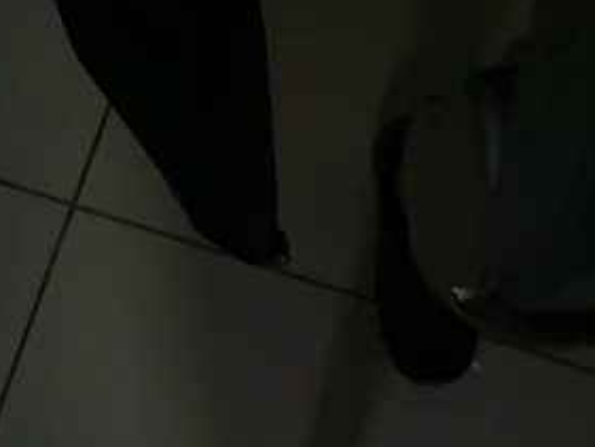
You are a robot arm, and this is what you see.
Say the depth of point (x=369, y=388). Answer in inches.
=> The camera is 24.8 in from point (x=369, y=388).
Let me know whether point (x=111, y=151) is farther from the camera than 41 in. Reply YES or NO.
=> NO
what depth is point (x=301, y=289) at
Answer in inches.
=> Roughly 25.7 in.
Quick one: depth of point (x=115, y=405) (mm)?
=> It's 645 mm away.
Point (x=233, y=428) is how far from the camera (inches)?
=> Point (x=233, y=428) sits about 24.9 in away.
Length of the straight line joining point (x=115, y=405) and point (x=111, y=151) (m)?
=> Looks like 0.201 m.
